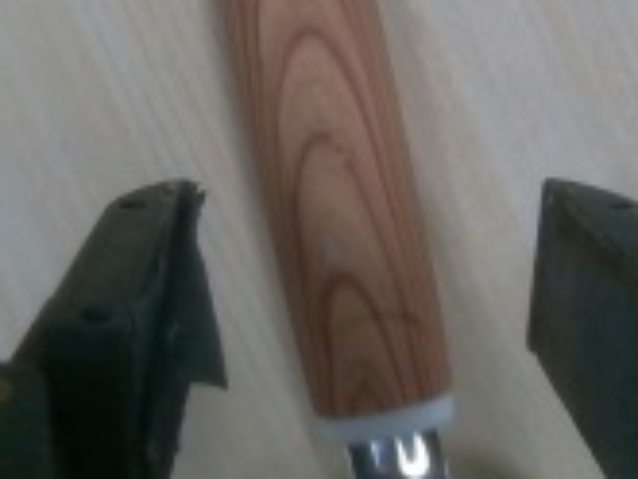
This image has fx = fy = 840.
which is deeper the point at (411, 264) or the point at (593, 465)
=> point at (593, 465)
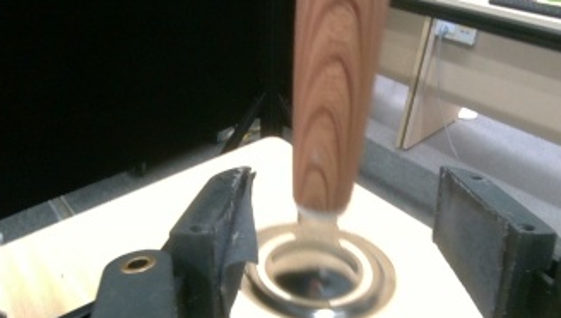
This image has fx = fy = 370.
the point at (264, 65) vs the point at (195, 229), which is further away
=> point at (264, 65)
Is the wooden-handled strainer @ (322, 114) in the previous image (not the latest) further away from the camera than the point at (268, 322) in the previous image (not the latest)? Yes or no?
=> No
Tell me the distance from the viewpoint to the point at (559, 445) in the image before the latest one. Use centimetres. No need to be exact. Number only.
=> 15
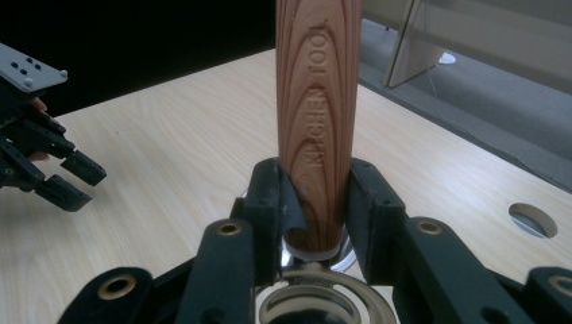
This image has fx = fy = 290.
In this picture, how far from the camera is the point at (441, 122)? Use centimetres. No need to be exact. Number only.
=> 171
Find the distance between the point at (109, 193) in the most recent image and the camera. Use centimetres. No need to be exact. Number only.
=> 35
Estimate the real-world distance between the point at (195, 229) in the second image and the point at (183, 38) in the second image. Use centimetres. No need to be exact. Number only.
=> 119
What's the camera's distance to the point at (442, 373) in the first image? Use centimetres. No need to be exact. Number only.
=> 13
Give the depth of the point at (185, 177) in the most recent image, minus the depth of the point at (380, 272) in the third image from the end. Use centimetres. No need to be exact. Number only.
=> 25
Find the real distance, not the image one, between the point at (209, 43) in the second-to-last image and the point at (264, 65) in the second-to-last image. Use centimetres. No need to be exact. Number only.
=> 24
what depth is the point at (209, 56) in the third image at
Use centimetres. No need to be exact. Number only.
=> 123
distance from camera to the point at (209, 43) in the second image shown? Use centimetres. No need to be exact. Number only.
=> 124
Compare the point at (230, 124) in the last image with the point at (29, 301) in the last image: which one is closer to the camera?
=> point at (29, 301) in the last image
